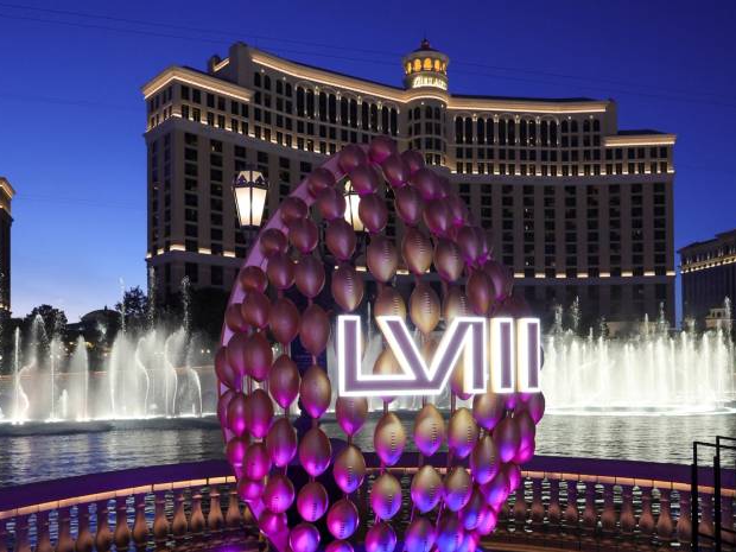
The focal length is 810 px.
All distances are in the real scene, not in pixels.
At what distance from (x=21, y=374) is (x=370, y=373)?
46.4 m

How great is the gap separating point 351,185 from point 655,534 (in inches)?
214

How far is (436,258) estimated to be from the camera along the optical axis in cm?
763

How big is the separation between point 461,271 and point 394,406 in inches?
1413

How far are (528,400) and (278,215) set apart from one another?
3.07 m

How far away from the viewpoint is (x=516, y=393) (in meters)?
7.73

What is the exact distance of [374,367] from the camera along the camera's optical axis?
6.94 m

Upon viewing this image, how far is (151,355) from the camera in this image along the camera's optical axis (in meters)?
54.3

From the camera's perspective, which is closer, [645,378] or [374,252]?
[374,252]

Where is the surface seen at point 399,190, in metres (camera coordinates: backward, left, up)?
(-7.73, -0.30, 0.81)

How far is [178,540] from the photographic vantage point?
31.4ft

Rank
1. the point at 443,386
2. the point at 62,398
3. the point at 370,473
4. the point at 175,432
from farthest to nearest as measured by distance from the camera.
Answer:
1. the point at 62,398
2. the point at 175,432
3. the point at 370,473
4. the point at 443,386

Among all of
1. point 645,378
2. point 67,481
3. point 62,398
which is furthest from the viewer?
point 645,378

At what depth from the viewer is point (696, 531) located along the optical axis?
20.7ft

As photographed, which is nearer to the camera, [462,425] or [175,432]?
[462,425]

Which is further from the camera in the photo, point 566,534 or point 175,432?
point 175,432

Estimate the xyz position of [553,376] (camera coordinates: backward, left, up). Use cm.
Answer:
(-5809, -1329, -722)

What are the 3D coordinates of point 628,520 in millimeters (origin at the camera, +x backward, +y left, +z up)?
(-9476, -3041, -2854)

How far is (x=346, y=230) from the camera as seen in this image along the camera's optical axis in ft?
24.7

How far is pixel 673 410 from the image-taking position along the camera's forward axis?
39.4 metres

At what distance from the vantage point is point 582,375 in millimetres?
61953

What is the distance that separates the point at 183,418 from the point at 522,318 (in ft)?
102

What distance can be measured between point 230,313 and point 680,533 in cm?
555
